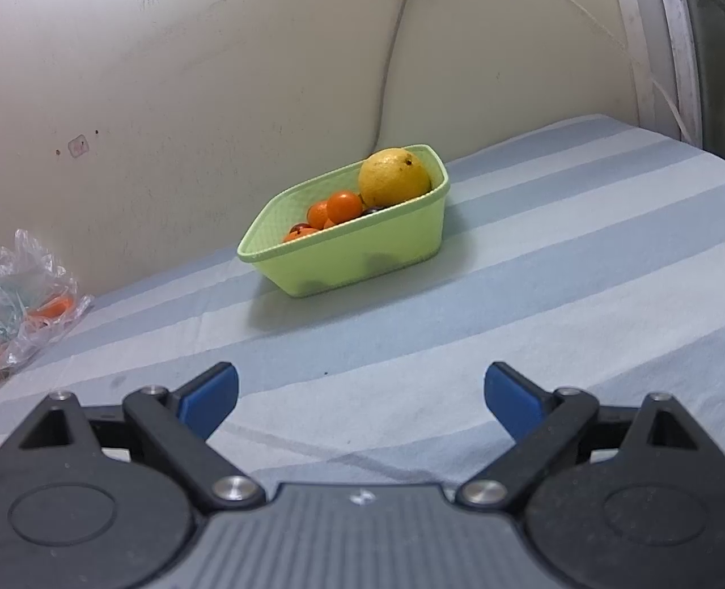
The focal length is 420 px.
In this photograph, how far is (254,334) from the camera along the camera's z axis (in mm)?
325

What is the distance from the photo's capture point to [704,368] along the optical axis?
15.2 centimetres

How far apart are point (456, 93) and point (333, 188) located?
0.647ft

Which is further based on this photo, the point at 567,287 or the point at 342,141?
the point at 342,141

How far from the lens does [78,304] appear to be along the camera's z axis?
54.0 centimetres

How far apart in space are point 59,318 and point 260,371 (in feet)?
1.437

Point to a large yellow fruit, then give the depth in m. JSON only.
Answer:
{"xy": [395, 177], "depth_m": 0.358}

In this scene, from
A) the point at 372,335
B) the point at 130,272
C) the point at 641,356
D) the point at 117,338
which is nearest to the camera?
the point at 641,356

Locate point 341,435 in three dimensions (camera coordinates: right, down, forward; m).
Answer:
(-0.011, 0.075, 0.215)

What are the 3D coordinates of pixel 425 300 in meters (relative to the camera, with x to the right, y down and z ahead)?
(0.042, 0.004, 0.283)

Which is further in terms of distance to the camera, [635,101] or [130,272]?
[130,272]

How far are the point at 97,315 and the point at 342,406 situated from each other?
1.525 ft

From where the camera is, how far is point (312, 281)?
328 mm

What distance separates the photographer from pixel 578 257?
0.255 m

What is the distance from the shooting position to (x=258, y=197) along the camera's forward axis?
0.528 m

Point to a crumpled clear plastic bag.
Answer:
(20, 300)

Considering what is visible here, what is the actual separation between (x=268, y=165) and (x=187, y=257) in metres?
0.183

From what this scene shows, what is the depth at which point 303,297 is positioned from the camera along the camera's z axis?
34.3 cm

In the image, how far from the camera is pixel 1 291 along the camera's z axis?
501 mm
